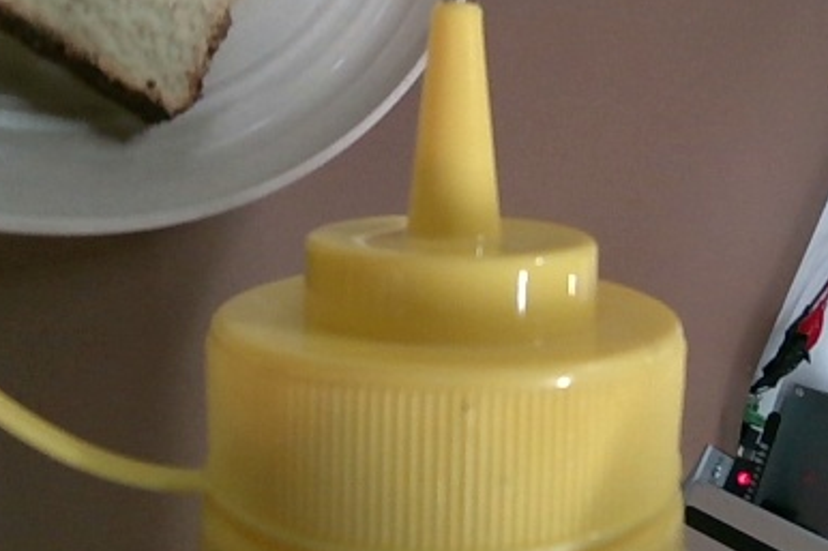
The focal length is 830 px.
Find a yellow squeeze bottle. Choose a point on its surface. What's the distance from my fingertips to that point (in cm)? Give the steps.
Where the fingertips would meet: pixel (470, 520), depth ≈ 16.4 cm
Yellow squeeze bottle: pixel (440, 547), depth ≈ 7.7 cm
Ahead = object depth − fingertip depth = 7.7 − 16.4 = -8.7 cm
Right of the fingertips ≈ 0.3 cm
Down from the fingertips ≈ -2.9 cm
Total distance = √(ahead² + right² + down²) = √((-8.7)² + 0.3² + (-2.9)²) = 9.2 cm
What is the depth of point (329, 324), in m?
0.088
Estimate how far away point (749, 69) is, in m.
0.403
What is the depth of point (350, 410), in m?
0.077
